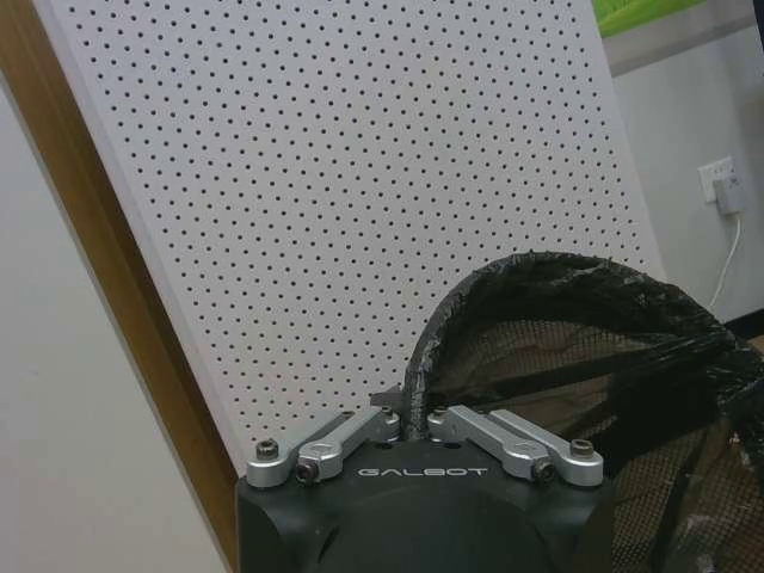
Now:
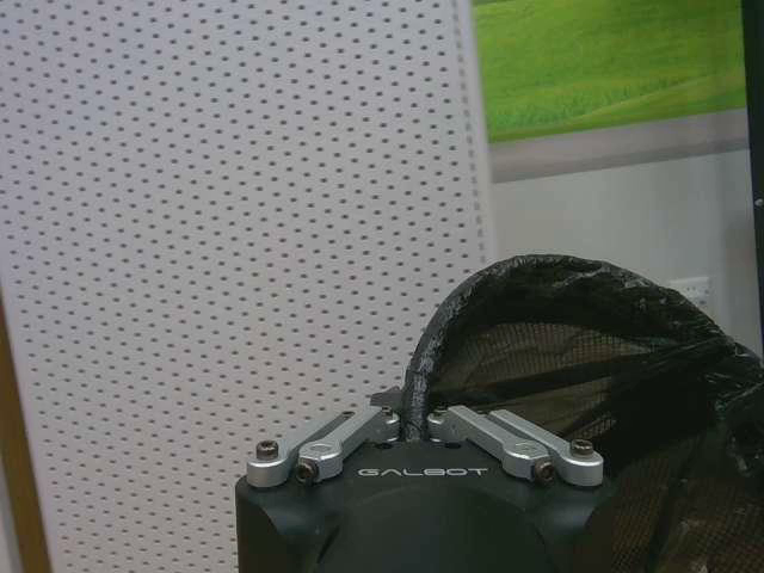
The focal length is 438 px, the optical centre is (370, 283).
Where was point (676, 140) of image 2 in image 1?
[682, 32]
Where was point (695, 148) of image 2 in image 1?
[700, 36]
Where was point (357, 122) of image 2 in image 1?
[488, 47]
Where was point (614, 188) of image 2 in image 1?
[633, 91]
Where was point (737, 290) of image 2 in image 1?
[757, 163]
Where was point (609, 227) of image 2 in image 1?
[635, 129]
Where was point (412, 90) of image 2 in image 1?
[533, 5]
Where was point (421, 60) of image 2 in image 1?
out of view
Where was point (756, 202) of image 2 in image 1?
out of view
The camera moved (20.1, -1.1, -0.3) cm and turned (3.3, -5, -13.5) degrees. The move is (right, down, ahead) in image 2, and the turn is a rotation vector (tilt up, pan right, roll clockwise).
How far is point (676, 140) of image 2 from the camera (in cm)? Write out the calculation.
Match in image 1: (682, 32)
Lens distortion: small
Without the rotation = (682, 32) rotated by (-3.3, 5, 13.5) degrees = (785, 134)
Shift in x = 785 - 676 = 109 px
Pixels from centre = 785 - 370 = 415 px
Depth = (focal length * move right - pixels from centre * move ahead) / shift = (438 * 20.1 - 415 * (-0.3)) / 109 = (8803.8 - (-124.5)) / 109 = 8928.3 / 109 = 81.9 cm
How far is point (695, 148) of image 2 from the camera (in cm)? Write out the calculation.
Match in image 1: (700, 36)
Lens distortion: small
Without the rotation = (700, 36) rotated by (-3.3, 5, 13.5) degrees = (804, 142)
Shift in x = 804 - 695 = 109 px
Pixels from centre = 804 - 370 = 434 px
Depth = (focal length * move right - pixels from centre * move ahead) / shift = (438 * 20.1 - 434 * (-0.3)) / 109 = (8803.8 - (-130.2)) / 109 = 8934 / 109 = 82.0 cm
